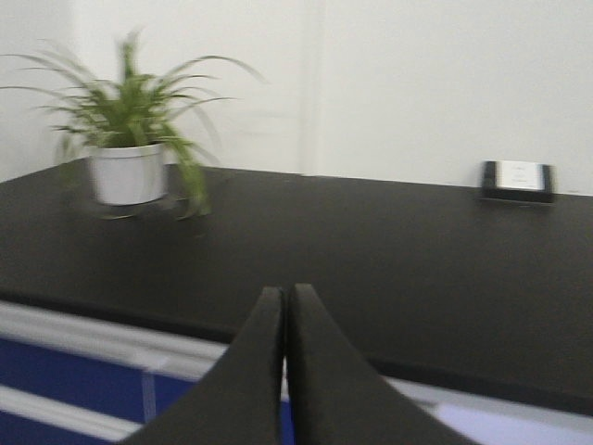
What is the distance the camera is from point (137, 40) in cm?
130.3

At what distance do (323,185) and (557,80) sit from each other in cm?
56.4

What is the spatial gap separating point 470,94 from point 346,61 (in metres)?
0.302

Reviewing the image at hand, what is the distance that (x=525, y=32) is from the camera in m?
0.993

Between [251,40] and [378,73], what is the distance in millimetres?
345

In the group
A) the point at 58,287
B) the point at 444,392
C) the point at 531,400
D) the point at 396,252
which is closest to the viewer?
the point at 531,400

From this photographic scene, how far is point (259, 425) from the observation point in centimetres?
6.1

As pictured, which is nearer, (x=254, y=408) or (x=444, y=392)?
(x=254, y=408)

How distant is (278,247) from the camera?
0.772m

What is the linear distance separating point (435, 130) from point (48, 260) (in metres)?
0.879

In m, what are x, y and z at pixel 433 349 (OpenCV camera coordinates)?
(0.164, 0.164, 0.512)

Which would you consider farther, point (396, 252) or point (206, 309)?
point (396, 252)

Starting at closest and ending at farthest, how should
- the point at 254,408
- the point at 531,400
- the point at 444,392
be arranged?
the point at 254,408 < the point at 531,400 < the point at 444,392

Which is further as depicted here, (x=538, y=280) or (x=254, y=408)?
(x=538, y=280)

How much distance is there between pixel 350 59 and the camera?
1132 mm

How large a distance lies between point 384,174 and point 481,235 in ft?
1.316

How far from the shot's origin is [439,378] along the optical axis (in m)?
0.485

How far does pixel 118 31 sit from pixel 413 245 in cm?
105.1

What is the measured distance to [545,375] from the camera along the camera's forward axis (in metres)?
0.467

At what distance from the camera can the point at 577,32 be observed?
0.962 meters

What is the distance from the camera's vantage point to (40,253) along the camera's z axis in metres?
0.761

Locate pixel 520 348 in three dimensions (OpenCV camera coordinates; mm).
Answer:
(260, 162, 512)

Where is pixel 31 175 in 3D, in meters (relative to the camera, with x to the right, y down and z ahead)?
(-0.686, -0.072, 1.237)
